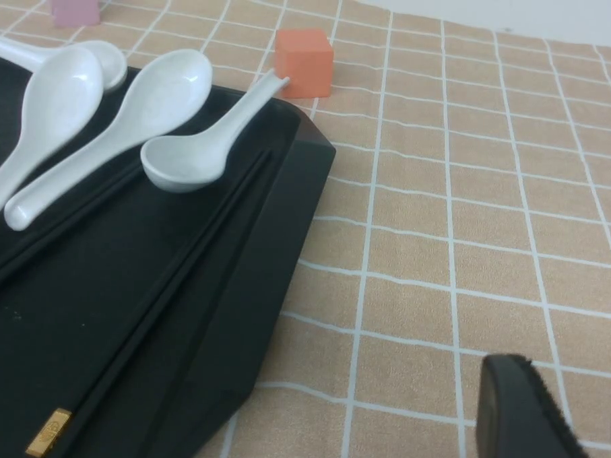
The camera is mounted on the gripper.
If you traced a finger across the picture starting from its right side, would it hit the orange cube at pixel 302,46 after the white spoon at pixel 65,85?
No
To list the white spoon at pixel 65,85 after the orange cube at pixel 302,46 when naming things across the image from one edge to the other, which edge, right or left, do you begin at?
Right
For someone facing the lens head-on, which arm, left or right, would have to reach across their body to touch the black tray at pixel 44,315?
Left
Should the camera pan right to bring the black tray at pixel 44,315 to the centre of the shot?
No
